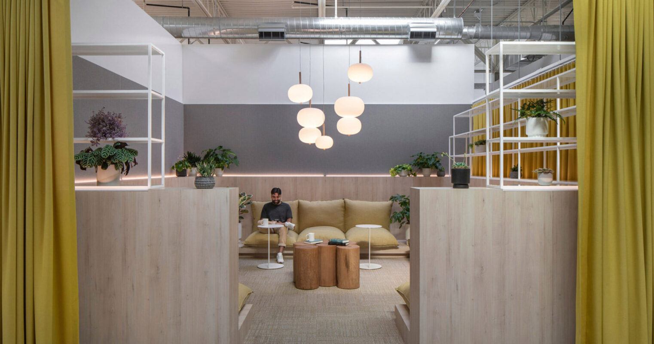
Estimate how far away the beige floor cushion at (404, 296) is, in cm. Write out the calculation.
Edges: (396, 287), (410, 307)
Real span ~ 22.2 cm
Span in the image = sqrt((410 - 396)**2 + (307 - 287)**2) = 24 px
Focal length ~ 400 px
Distance = focal length * real span / span in the image = 400 * 22.2 / 24 = 370.0 cm
